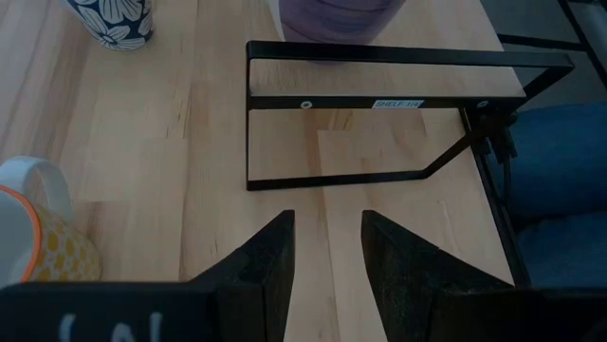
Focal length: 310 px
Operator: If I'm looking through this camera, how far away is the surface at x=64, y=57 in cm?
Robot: ~32.9 cm.
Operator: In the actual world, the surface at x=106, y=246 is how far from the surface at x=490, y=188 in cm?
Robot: ~40.9 cm.
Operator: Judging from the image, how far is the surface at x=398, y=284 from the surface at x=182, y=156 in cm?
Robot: ~28.2 cm.
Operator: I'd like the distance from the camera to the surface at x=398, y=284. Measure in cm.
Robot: ~7.6 cm.
